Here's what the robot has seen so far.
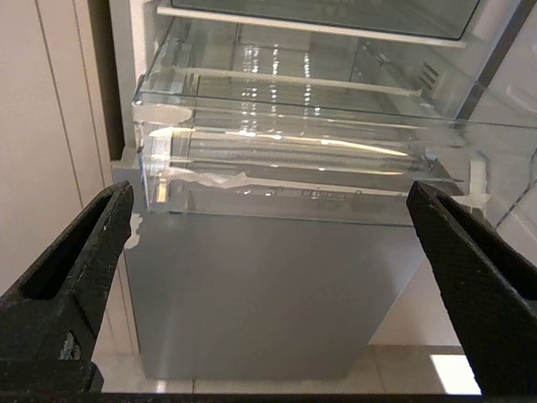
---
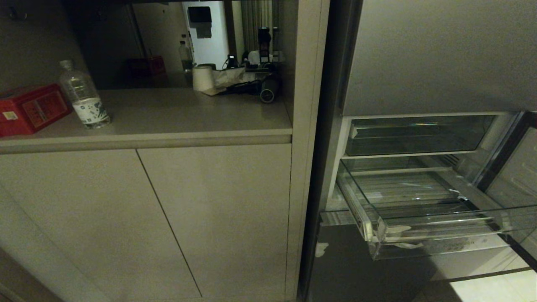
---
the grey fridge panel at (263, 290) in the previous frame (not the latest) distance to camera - 78 centimeters.
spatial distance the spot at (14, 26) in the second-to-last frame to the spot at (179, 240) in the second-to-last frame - 41 centimeters.
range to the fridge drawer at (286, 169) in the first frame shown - 39 centimeters.
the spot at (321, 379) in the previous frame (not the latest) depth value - 109 centimeters.
